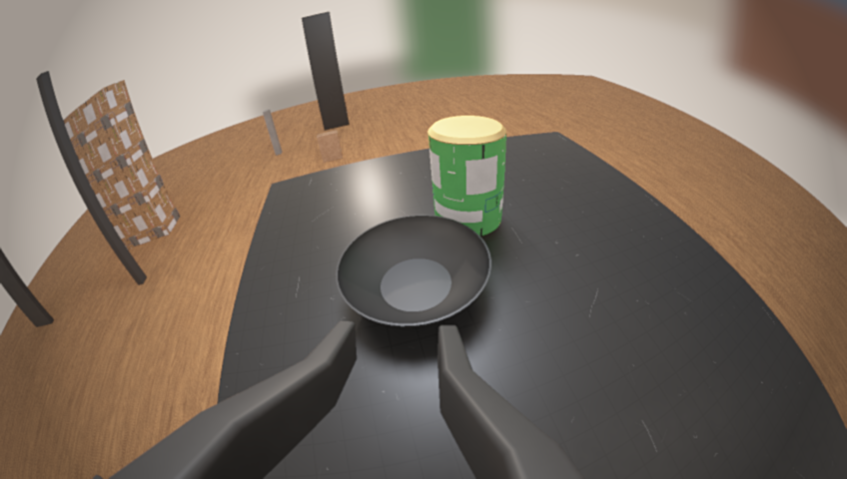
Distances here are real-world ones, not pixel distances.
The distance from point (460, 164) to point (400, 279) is 11.6 cm.
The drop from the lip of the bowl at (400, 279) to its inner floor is 2.8 cm.
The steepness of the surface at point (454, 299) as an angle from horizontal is 32°.
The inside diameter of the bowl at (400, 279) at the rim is 12.6 cm.
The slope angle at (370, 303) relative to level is 34°.
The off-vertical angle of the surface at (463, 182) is 0°.
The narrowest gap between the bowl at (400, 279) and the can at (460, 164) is 1.0 cm.
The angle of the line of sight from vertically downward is 51°.
